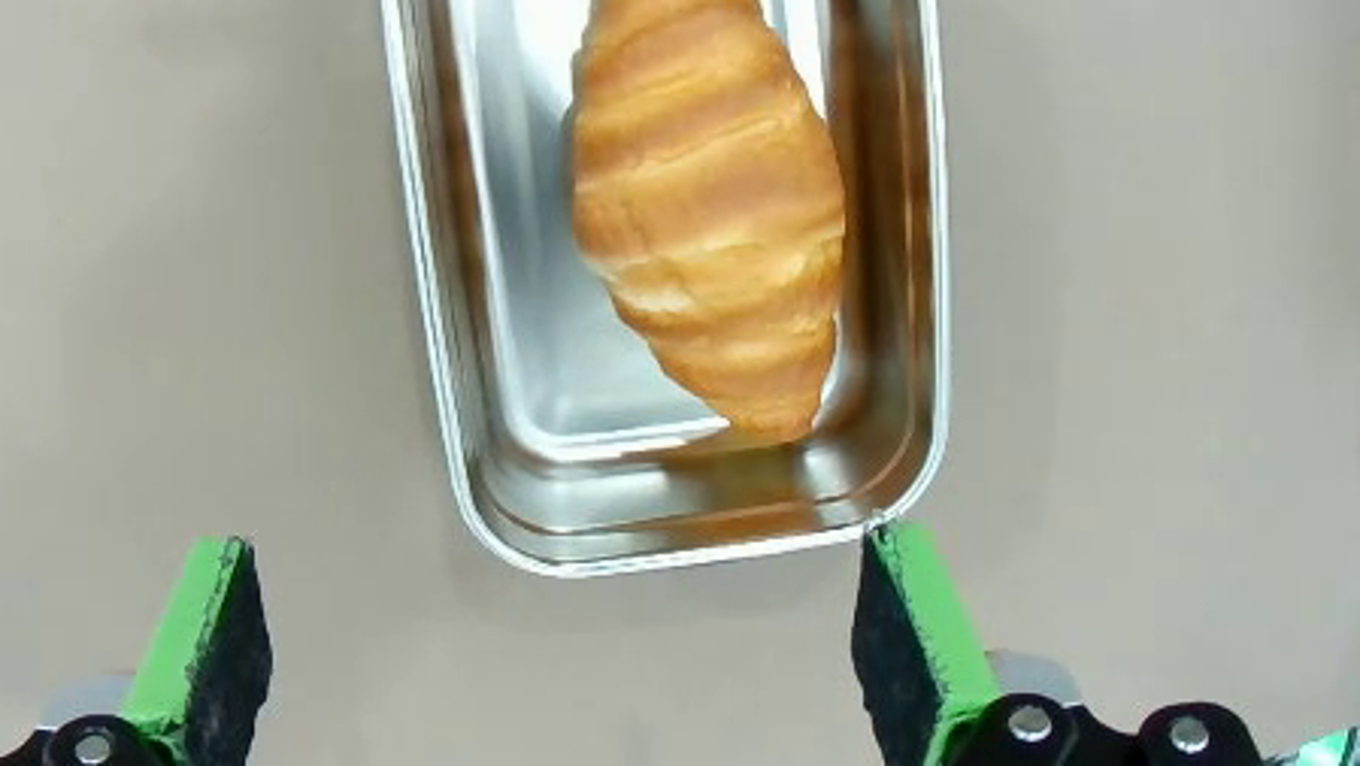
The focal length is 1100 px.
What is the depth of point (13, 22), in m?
0.294
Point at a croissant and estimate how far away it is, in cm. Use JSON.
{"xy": [710, 195], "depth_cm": 25.9}
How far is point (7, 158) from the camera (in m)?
0.304
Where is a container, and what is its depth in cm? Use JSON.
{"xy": [589, 464], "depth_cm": 32.3}
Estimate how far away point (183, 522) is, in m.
0.333
